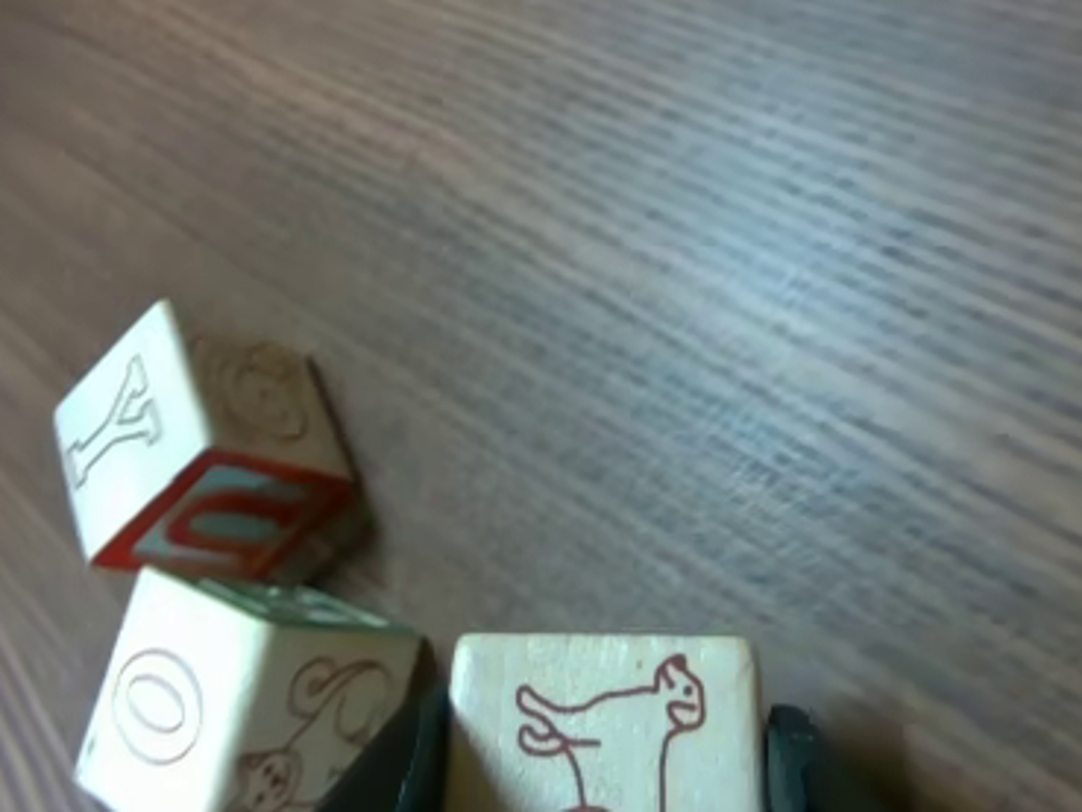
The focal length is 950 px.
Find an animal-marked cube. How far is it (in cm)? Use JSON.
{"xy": [215, 493], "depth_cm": 13.8}
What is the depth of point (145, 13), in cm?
23.2
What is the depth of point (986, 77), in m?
0.119
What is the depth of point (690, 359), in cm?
13.0
